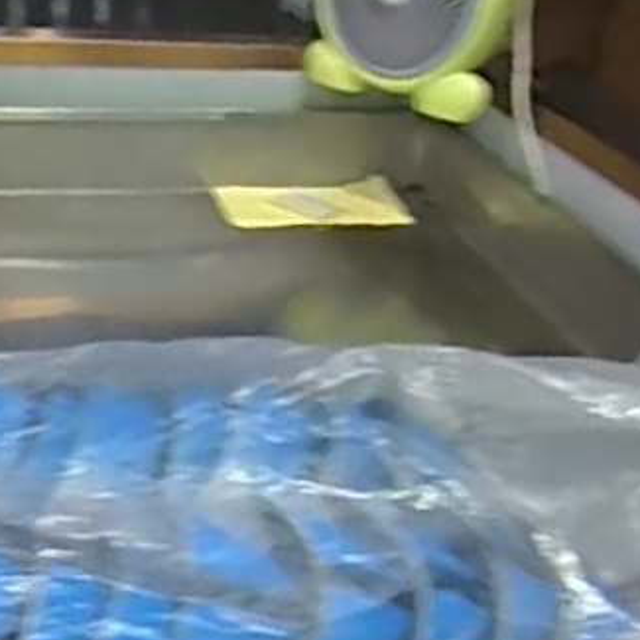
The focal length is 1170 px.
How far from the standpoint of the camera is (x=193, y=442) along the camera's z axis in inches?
25.30

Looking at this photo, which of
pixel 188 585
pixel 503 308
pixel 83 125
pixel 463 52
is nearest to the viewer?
pixel 188 585

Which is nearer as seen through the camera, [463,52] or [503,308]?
[463,52]

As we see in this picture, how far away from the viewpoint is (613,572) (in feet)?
2.055

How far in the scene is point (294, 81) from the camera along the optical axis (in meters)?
1.303

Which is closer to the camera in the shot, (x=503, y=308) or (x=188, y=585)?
(x=188, y=585)

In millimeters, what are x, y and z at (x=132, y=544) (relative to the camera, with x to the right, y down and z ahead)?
(-91, 109, 561)

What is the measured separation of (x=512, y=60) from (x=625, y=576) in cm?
67.0

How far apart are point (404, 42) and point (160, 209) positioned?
33.1cm

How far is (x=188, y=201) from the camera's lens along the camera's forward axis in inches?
51.81

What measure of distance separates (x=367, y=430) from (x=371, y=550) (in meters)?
0.078

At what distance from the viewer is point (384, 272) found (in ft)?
4.776

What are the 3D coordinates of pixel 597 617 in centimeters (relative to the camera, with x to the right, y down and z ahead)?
(14.1, 15.2, 60.5)

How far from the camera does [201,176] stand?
1355 millimetres

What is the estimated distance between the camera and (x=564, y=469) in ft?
2.096

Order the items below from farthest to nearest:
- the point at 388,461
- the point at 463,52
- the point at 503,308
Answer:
the point at 503,308, the point at 463,52, the point at 388,461

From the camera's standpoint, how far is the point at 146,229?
1327mm

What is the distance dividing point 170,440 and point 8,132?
0.713 metres

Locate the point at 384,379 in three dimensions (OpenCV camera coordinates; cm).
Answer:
(3.5, 3.3, 64.5)

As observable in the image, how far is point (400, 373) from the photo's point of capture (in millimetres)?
647

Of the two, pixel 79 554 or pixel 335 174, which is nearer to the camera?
pixel 79 554

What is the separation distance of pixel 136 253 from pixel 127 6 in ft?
2.664

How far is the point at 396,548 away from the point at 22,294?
84.4cm
